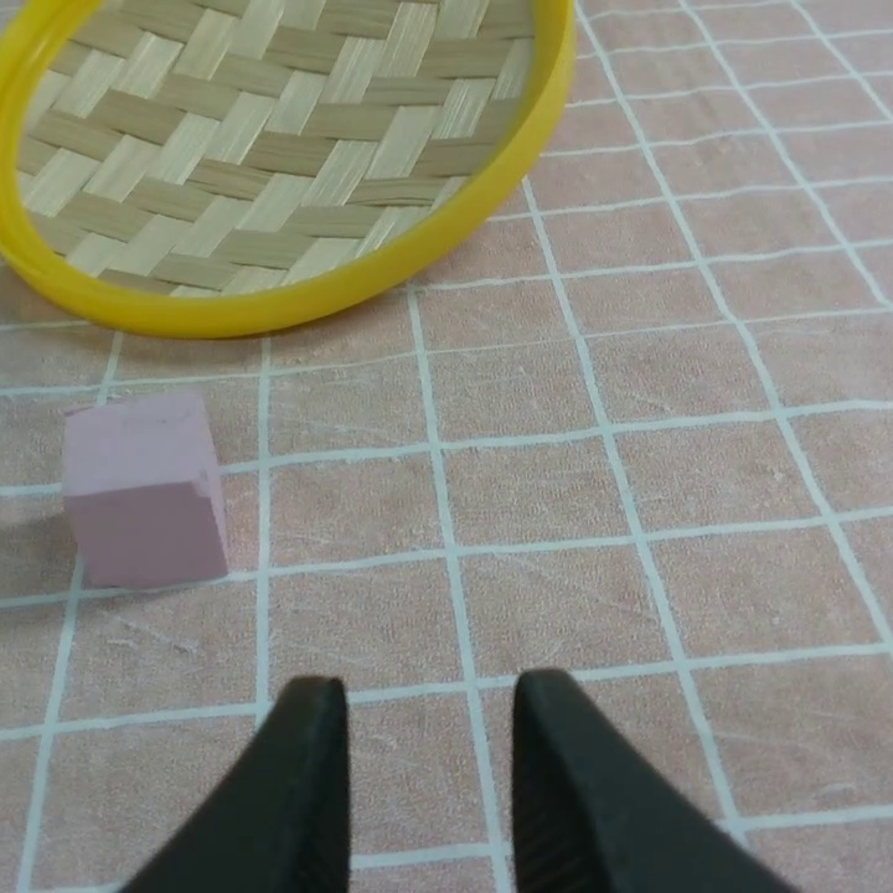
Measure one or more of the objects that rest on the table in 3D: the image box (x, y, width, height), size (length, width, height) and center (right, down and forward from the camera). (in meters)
pink cube: [63, 391, 165, 198]; [0.036, 0.034, 0.034]; [-0.074, 0.013, 0.278] m

